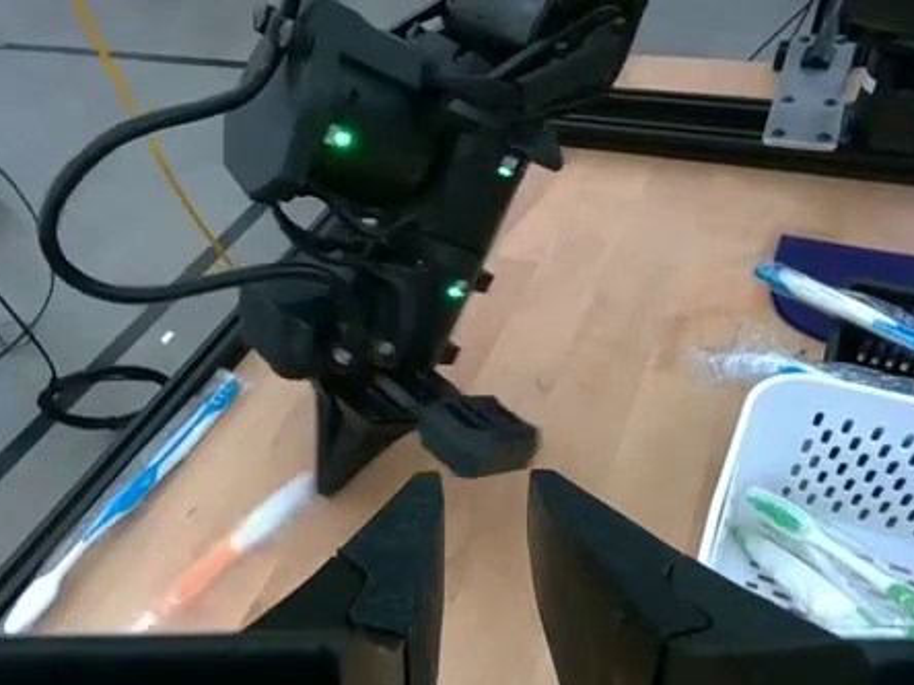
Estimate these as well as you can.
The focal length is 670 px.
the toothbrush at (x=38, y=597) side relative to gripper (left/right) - left
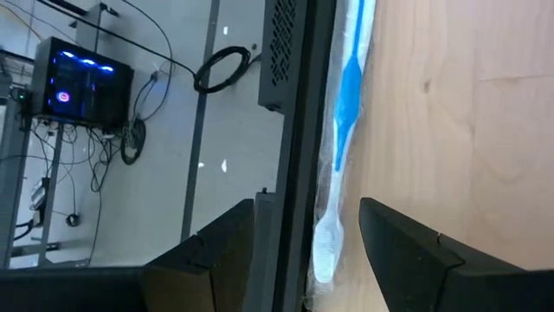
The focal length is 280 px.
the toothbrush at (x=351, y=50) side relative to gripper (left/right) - right
